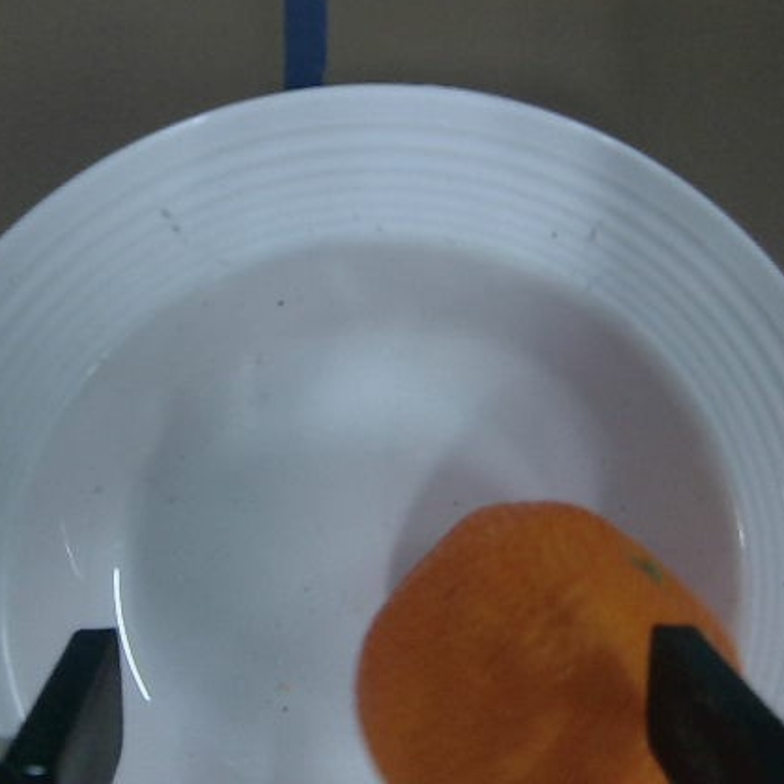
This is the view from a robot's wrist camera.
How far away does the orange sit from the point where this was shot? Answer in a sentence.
The orange is at a depth of 16.4 centimetres.

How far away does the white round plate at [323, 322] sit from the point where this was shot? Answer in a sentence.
The white round plate is at a depth of 19.6 centimetres.

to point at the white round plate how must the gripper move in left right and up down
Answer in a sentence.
To point right at the white round plate, I need to shift 0.9 centimetres left and 5.7 centimetres up.

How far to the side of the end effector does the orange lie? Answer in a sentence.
To line the gripper up with the orange, it needs to move 2.5 centimetres right.

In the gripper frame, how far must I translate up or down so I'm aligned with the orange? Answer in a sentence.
To line the gripper up with the orange in its own frame, it must move 0.4 centimetres down.

